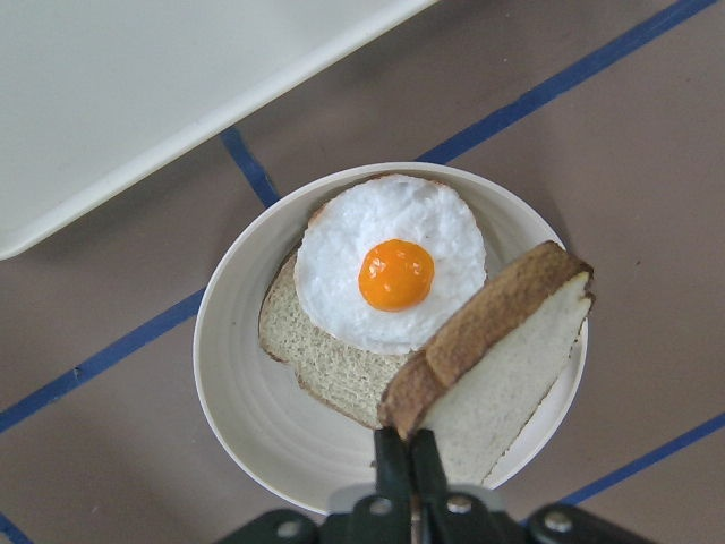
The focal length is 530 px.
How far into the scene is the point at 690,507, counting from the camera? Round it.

~35 centimeters

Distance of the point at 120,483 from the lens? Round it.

~30 centimeters

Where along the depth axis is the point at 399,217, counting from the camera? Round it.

~24 centimeters

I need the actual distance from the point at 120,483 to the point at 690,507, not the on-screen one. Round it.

~36 centimeters

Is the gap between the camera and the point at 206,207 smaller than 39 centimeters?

yes

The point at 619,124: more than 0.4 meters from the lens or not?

no

